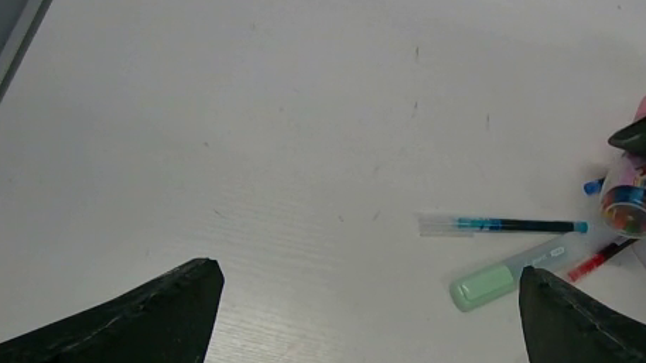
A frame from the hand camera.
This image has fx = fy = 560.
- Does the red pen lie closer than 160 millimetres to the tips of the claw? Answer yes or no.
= no
